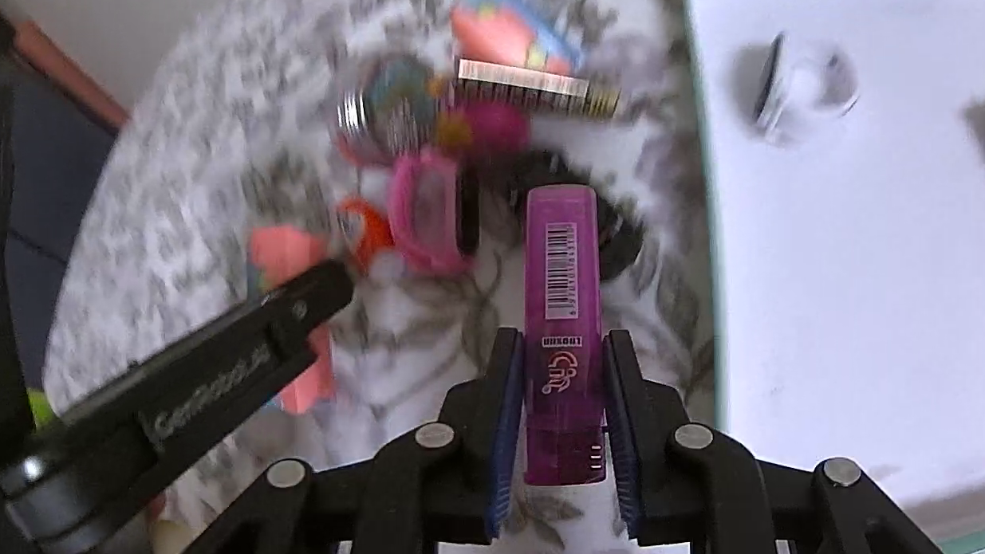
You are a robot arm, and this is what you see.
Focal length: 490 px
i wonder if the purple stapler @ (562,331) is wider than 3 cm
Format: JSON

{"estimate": false}

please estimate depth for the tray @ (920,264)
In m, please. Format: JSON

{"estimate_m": 0.166}

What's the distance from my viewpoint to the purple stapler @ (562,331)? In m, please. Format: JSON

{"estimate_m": 0.120}

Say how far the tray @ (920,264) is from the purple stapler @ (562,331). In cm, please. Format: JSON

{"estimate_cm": 16.0}

